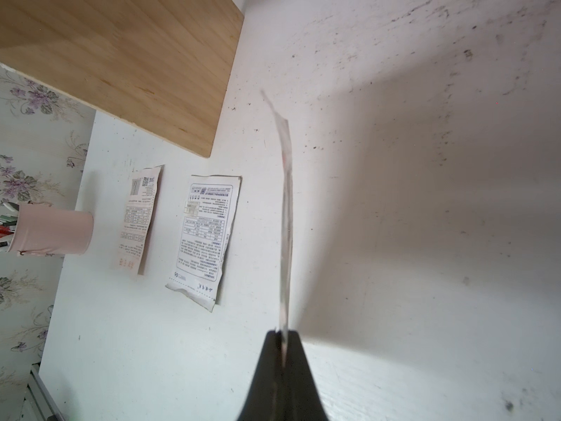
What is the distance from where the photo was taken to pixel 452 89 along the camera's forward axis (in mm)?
175

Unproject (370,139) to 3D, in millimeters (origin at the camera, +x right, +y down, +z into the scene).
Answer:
(77, -57, 203)

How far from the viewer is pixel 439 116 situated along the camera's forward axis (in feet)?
0.580

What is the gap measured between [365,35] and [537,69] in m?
0.130

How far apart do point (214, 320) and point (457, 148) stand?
0.274m

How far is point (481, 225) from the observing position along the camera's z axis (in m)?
0.153

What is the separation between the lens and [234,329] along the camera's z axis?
250 millimetres

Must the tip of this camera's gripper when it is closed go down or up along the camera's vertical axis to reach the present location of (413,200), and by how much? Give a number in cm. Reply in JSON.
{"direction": "up", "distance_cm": 5.7}

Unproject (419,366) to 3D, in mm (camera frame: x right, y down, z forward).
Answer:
(92, 97, 159)

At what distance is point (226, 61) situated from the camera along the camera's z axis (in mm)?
320

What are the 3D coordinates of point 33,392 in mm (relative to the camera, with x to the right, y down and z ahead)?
(-583, 398, 550)

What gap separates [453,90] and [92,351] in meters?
0.614

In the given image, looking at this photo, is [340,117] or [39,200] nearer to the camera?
[340,117]

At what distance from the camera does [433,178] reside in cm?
17.2

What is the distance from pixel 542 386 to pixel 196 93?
0.371 metres

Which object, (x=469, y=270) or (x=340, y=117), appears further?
(x=340, y=117)

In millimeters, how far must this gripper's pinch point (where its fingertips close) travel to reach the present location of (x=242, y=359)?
172

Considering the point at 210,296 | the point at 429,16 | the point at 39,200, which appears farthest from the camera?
the point at 39,200

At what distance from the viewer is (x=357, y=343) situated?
182 mm

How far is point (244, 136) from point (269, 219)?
0.354ft

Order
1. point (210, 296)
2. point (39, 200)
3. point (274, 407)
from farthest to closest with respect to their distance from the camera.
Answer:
point (39, 200)
point (210, 296)
point (274, 407)

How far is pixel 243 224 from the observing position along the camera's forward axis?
10.55 inches

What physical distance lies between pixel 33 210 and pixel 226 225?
0.441 meters

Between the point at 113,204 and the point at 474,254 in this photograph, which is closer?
the point at 474,254

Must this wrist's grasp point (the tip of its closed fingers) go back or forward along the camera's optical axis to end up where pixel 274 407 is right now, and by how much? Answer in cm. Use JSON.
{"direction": "back", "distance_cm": 2.9}

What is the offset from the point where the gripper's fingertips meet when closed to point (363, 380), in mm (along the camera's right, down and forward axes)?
(62, 67, 80)

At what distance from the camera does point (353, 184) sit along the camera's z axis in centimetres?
20.4
